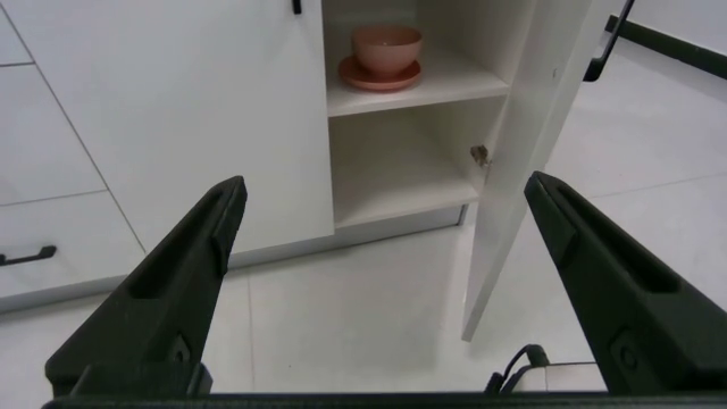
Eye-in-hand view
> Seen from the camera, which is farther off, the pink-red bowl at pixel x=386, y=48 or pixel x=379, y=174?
Pixel x=379, y=174 is further.
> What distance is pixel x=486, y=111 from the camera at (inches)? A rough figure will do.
Approximately 31 inches.
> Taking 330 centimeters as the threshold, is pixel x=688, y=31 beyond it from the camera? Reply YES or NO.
NO
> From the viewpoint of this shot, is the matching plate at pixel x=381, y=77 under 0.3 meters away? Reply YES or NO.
NO
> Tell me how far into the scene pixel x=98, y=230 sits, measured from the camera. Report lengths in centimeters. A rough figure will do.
It's about 67 centimeters away.
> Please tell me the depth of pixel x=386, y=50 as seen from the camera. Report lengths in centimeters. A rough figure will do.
68 centimeters, roughly.
